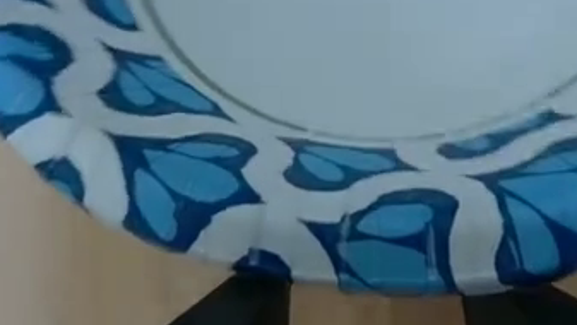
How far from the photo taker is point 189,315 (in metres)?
0.075

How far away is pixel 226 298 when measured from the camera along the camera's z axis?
81 mm

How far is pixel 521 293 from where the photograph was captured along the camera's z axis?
0.264 feet

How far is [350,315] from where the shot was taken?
142mm

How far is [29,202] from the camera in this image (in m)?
0.164

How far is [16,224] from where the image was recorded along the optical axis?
0.164 metres

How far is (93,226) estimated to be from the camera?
0.159 meters

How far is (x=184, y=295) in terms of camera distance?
0.498 feet

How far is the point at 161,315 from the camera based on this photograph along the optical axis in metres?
0.153

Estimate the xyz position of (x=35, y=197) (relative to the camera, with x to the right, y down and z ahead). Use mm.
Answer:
(-72, 10, 164)

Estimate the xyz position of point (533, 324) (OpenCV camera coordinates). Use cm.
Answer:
(3.4, 2.3, 7.4)
